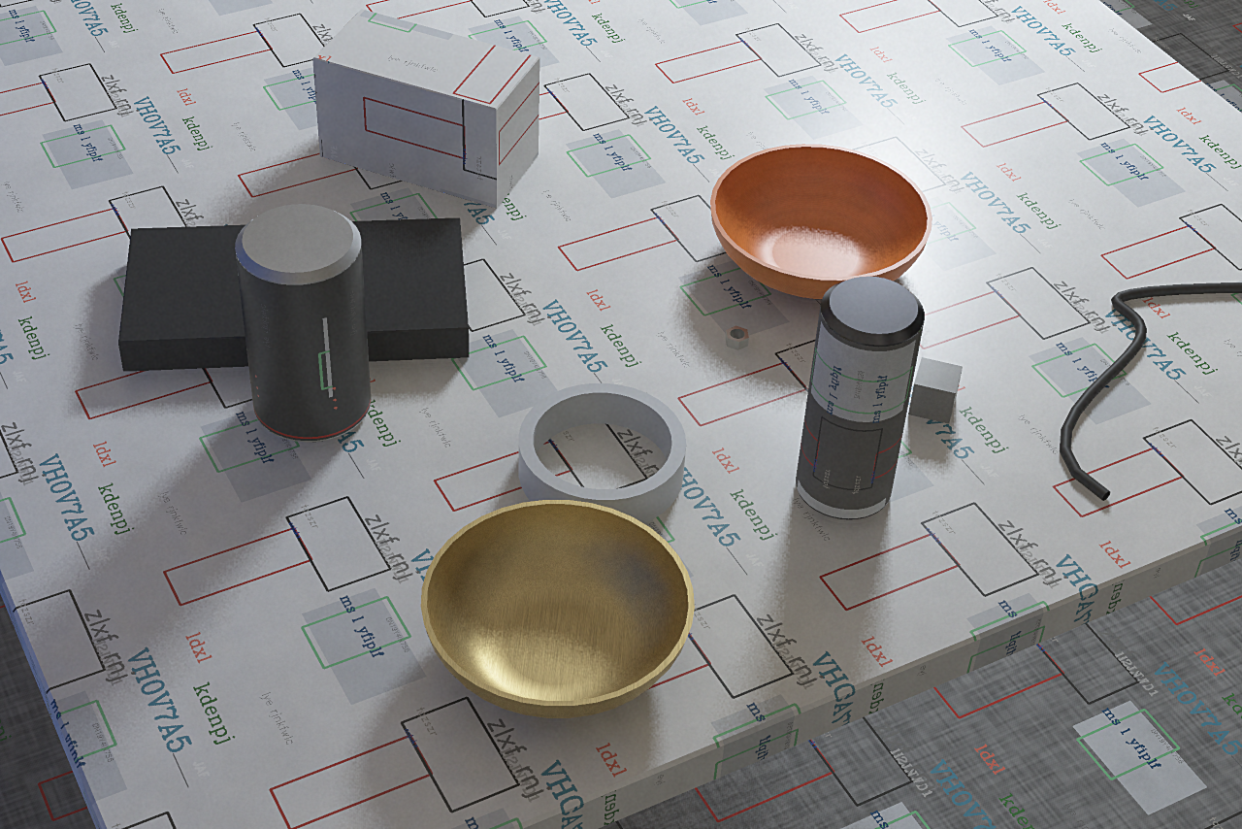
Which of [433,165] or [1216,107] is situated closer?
[433,165]

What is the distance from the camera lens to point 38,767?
1983 mm

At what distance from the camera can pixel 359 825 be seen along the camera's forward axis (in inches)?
36.81

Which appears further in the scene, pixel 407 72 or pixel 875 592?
pixel 407 72

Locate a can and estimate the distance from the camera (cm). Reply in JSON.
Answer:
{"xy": [305, 321], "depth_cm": 105.3}

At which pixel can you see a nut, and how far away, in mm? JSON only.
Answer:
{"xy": [736, 334], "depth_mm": 1196}

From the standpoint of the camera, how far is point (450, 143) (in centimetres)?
125.8

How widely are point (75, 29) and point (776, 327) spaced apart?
1.844ft

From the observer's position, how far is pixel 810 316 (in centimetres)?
121.4

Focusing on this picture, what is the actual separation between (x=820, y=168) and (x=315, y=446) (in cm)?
38.2

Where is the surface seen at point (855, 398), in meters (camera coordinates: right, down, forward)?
(0.120, -0.008, 1.026)

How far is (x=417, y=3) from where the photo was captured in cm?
145.1

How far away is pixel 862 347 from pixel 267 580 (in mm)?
330

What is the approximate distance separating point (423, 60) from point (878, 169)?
0.295m

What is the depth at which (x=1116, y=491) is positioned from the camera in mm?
1116

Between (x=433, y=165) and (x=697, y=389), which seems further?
(x=433, y=165)

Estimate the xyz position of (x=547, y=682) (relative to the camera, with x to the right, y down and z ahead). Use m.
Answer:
(-0.036, 0.133, 0.996)

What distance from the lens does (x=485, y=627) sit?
1020mm

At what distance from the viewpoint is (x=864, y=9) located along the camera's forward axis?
57.87 inches
